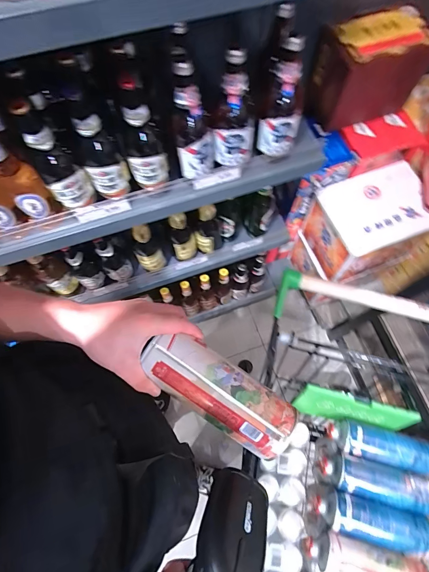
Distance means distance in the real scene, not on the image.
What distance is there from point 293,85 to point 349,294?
0.37 metres

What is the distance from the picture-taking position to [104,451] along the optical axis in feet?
1.02

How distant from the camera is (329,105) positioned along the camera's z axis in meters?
0.93

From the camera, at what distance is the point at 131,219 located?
0.67 metres

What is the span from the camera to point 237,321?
157.1 centimetres

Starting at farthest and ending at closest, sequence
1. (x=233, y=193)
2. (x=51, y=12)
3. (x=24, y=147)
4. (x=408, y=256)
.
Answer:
1. (x=408, y=256)
2. (x=233, y=193)
3. (x=24, y=147)
4. (x=51, y=12)

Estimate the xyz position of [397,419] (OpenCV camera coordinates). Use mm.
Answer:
(426, 312, 689)

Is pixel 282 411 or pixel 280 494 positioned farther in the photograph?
pixel 280 494

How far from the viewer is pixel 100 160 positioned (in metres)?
0.56

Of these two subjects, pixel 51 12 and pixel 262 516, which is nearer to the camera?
pixel 262 516

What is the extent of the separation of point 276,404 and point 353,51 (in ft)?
2.93

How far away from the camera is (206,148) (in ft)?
1.95

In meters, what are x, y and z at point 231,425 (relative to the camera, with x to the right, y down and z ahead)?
(0.022, 0.173, 0.374)

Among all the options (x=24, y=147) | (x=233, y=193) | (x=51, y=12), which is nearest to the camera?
(x=51, y=12)

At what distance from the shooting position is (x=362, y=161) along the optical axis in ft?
3.19

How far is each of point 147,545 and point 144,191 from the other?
0.58 meters

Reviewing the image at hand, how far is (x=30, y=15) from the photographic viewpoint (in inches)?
13.11

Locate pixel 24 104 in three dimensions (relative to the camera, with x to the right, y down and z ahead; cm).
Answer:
(-26.0, -24.7, 45.4)

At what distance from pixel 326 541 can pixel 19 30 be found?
0.96 metres

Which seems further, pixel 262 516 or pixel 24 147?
pixel 24 147

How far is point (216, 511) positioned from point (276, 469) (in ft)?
1.80

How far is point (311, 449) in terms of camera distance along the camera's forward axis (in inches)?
36.45

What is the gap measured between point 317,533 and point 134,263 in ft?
2.92
